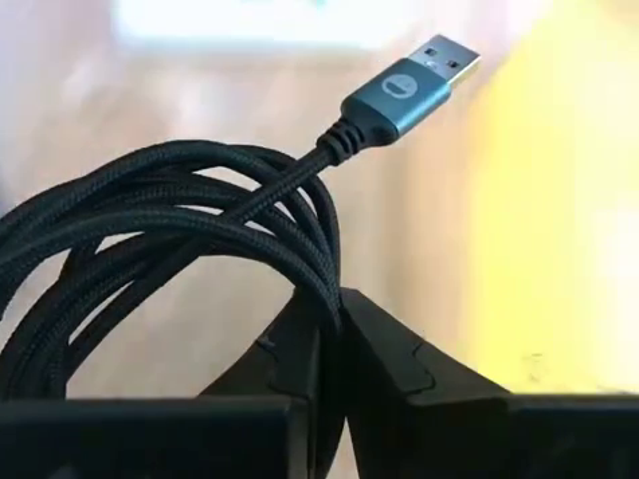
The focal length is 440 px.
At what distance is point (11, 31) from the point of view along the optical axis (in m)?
0.167

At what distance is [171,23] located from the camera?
186 mm

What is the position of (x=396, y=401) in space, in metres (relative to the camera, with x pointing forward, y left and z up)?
(0.063, -0.011, -0.023)

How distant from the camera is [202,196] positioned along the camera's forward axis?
0.295ft

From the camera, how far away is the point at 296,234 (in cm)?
9.2

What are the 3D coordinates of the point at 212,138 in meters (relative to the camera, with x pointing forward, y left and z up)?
(0.181, 0.045, 0.042)

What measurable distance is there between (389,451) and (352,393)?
20 millimetres

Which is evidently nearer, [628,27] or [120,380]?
[120,380]

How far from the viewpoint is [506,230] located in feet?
0.693

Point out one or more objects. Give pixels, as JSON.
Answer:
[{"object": "coiled black cable", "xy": [120, 271]}]

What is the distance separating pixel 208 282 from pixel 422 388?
0.126 metres

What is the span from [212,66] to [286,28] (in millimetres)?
40

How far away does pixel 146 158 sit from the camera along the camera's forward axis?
0.087 metres

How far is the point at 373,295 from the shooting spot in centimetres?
18.8

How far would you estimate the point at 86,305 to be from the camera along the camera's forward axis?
3.42 inches

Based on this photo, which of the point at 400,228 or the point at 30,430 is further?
the point at 400,228

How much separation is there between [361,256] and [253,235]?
0.114 metres
